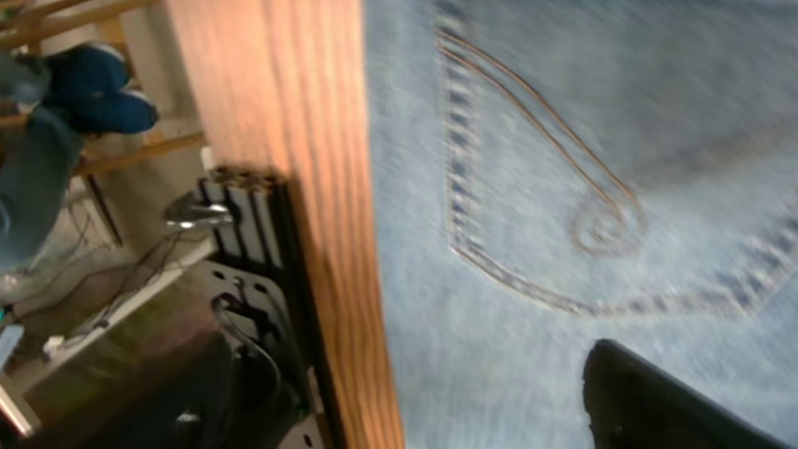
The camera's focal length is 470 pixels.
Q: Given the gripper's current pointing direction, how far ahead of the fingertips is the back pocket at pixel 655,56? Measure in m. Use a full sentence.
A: Counting only the direction the gripper points, the back pocket at pixel 655,56 is ahead of the jaw tips by 0.092 metres.
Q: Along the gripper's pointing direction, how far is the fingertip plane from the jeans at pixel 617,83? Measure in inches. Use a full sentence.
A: Moving straight along its axis, the tool tip reaches the level of the jeans at pixel 617,83 after 3.8 inches.
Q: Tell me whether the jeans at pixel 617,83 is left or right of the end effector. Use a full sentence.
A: Measured against the claw, the jeans at pixel 617,83 lies right.
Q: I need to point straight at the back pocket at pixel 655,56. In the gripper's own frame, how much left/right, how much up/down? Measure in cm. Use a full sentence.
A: The alignment correction needed for the back pocket at pixel 655,56 in gripper coordinates is 8.4 centimetres right and 4.5 centimetres up.
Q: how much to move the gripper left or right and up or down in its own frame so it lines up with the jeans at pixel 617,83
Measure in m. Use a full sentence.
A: To center the jeans at pixel 617,83 on the tool axis, the gripper moves 0.075 metres right and 0.034 metres up.
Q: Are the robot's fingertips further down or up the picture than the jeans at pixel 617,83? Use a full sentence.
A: The robot's fingertips are further down in the picture.
